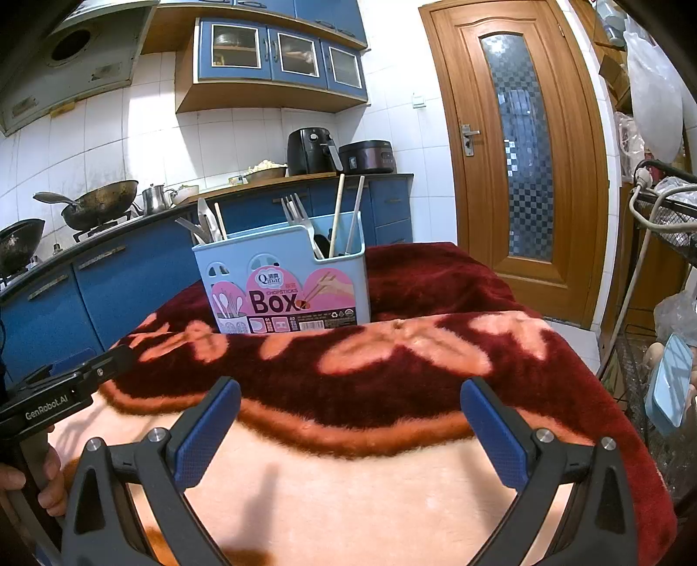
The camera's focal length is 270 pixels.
closer to camera: the point at [323, 175] or the point at [529, 483]? Reply in plain English.
Answer:
The point at [529, 483] is closer to the camera.
Which of the point at [493, 129] and the point at [349, 457] is at the front, depth-wise? Reply in plain English.
Answer:
The point at [349, 457], by the look of it.
Estimate the camera's range to the point at [448, 200]. Report lengths in cm. Roughly is fine. Reply in plain English.
Answer:
It's 135 centimeters away.
Checking: how far is the point at [244, 284] from my camera right now? Report lengths in cm. Roughly is fine. Reply in plain English.
Answer:
Around 26 centimeters.
What's the depth of the point at [204, 137] in this frame? Report lengths in cm. Roughly is fine. Reply in plain English.
Answer:
Maybe 98 centimeters.
